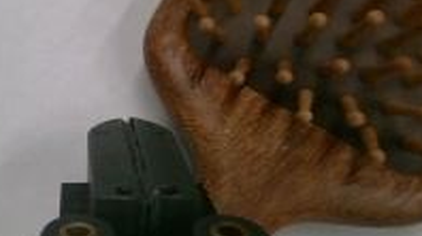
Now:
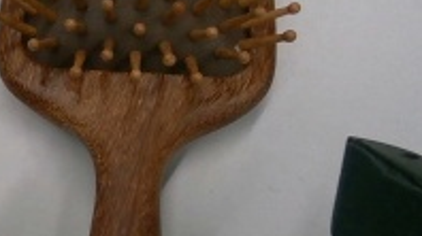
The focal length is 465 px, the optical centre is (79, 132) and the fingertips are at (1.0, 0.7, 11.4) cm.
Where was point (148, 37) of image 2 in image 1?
[335, 82]
